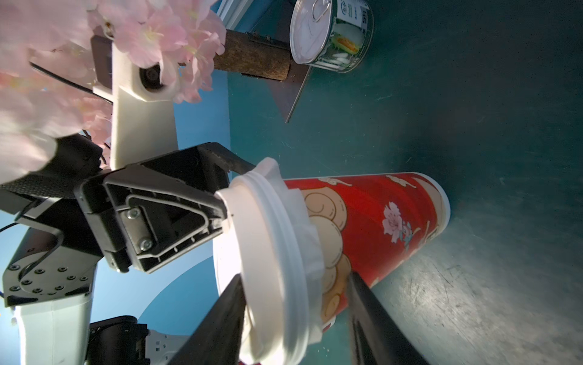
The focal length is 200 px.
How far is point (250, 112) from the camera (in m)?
0.545
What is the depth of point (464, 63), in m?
0.162
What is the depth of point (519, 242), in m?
0.144
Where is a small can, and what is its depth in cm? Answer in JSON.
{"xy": [331, 29], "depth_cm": 20.1}
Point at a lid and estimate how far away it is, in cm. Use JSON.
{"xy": [312, 12], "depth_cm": 22.0}
